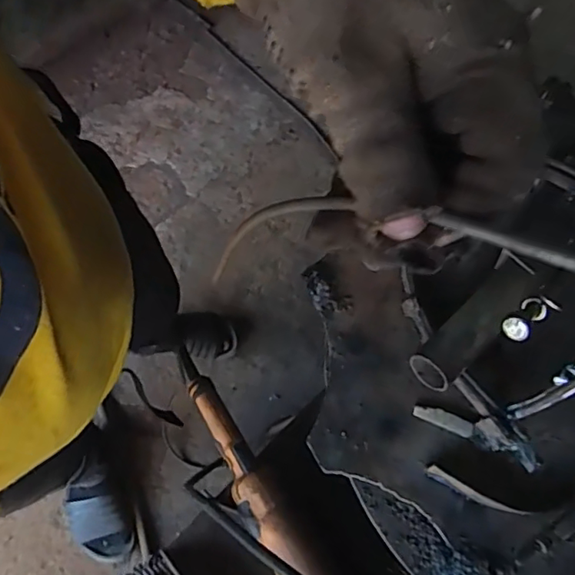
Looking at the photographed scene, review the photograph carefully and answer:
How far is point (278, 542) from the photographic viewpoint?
61.3 cm

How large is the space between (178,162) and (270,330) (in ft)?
1.641

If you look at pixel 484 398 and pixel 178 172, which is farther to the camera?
pixel 178 172

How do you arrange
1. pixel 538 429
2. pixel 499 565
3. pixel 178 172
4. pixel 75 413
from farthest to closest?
pixel 178 172 > pixel 538 429 > pixel 499 565 > pixel 75 413

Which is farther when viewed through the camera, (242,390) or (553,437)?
(242,390)

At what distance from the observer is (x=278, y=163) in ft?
4.858

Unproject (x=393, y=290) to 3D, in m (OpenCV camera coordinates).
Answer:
(0.084, 0.002, 0.451)

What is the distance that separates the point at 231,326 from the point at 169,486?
0.361 meters

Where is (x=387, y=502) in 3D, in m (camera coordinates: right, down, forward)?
(0.074, 0.159, 0.421)

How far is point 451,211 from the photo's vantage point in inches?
7.45

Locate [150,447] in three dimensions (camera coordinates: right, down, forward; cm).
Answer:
(-28.6, 33.4, 118.8)

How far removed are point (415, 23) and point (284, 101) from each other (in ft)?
4.761

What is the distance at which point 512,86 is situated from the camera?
0.179 m

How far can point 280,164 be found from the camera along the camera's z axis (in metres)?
1.479

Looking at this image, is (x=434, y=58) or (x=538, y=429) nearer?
(x=434, y=58)

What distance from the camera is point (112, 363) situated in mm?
352

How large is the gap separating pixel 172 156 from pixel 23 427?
1254mm

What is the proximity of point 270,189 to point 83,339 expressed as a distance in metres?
1.176

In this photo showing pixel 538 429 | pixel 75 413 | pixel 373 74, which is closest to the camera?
pixel 373 74

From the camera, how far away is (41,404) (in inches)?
11.23

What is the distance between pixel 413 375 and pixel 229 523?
0.308m

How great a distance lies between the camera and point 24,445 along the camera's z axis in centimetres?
29.3

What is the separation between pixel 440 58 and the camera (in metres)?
0.182
